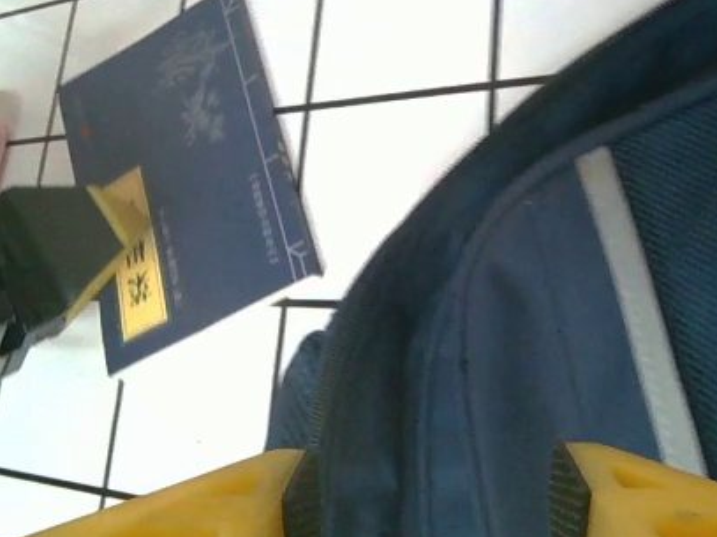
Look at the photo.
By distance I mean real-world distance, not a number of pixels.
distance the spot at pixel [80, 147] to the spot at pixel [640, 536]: 43 centimeters
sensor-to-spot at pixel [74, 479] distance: 39 centimeters
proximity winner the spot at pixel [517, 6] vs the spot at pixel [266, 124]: The spot at pixel [517, 6]
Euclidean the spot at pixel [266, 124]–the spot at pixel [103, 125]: 12 centimeters
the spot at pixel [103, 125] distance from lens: 42 centimeters
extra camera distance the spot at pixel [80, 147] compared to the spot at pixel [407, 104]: 11 centimeters
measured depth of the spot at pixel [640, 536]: 7 centimeters
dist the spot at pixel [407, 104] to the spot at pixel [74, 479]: 26 centimeters
